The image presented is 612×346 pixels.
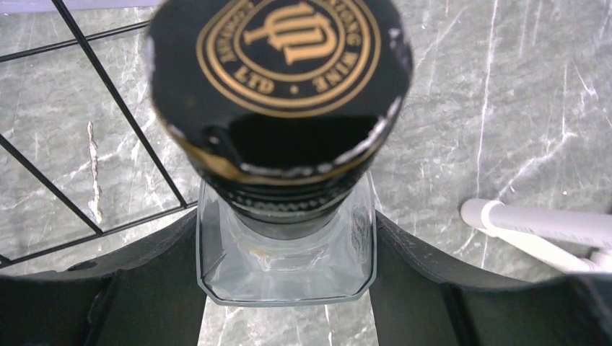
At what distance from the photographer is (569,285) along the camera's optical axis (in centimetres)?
3.6

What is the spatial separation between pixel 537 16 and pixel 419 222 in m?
0.31

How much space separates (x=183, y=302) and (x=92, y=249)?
0.29 meters

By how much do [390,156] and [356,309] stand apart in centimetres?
18.4

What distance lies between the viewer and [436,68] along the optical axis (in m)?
0.38

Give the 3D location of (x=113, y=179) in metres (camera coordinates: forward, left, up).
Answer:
(0.324, 0.201, -0.005)

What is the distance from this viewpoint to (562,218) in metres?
0.25

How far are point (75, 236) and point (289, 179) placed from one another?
0.36 m

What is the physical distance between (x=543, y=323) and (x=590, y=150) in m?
0.51

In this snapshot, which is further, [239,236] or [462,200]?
[462,200]

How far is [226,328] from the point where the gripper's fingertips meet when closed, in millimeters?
255

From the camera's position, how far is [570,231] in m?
0.24

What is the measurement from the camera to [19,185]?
31.1cm

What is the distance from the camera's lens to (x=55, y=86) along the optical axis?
317mm

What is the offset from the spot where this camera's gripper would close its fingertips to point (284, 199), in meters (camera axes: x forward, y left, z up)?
(-0.085, -0.002, 0.012)

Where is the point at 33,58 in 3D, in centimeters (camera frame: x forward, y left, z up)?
(31.4, 27.7, 11.9)

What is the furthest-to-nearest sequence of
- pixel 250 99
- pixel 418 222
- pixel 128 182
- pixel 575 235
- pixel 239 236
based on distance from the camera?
pixel 418 222 → pixel 128 182 → pixel 575 235 → pixel 239 236 → pixel 250 99

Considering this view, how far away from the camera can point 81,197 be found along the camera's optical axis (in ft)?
1.05

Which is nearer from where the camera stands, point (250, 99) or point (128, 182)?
point (250, 99)

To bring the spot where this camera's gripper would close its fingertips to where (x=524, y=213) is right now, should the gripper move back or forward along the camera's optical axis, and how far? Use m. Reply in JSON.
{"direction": "forward", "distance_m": 0.140}

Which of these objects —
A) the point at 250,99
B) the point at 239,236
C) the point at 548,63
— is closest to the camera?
the point at 250,99

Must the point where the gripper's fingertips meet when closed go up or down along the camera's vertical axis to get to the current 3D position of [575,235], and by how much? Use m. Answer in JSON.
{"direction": "down", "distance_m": 0.030}

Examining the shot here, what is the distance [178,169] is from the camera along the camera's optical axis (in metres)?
0.33

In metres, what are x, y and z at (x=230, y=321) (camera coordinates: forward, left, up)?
(0.340, 0.082, -0.160)

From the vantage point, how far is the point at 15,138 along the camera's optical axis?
311 millimetres

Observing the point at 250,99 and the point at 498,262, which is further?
the point at 498,262

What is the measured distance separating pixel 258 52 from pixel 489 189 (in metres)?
0.41
